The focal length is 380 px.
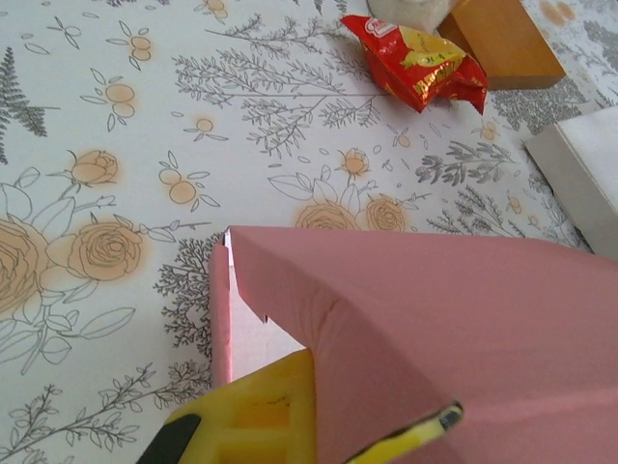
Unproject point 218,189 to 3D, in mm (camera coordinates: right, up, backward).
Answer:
(-47, 21, -189)

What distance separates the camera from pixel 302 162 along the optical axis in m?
0.216

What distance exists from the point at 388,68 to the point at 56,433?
0.814 feet

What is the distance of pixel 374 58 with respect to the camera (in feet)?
0.809

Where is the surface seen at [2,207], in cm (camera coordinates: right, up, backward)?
(-12.4, 1.0, -14.9)

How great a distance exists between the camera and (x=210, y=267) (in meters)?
0.170

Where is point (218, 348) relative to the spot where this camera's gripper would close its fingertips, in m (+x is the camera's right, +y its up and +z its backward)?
(-0.041, -0.014, -0.063)

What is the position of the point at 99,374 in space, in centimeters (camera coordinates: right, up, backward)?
(-8.1, -5.4, -14.1)

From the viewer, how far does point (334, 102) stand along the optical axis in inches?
9.62

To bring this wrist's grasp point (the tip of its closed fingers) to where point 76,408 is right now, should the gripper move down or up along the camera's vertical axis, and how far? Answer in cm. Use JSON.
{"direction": "down", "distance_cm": 2.9}

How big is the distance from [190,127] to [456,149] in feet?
0.615

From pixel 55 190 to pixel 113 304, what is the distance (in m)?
0.056

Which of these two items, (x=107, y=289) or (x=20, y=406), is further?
(x=107, y=289)

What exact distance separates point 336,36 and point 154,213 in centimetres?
18.9

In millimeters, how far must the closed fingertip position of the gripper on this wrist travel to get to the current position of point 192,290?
91

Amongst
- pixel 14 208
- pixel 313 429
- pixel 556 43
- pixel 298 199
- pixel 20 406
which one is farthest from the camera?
pixel 556 43

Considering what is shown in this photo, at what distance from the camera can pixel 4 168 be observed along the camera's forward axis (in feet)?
0.508

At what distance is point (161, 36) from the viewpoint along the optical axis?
8.32 inches

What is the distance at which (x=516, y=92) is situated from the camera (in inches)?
13.42

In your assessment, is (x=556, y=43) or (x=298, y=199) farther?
(x=556, y=43)

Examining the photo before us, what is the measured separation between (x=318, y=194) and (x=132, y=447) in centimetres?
14.3

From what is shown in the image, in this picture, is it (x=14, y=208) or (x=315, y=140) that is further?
(x=315, y=140)

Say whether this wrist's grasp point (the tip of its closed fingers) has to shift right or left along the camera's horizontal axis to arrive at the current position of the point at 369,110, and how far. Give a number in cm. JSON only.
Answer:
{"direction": "right", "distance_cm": 3.7}

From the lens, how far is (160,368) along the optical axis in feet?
0.492

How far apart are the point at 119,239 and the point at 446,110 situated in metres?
0.246

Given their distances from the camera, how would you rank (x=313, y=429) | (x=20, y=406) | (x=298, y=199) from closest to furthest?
(x=313, y=429) → (x=20, y=406) → (x=298, y=199)

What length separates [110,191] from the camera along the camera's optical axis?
168mm
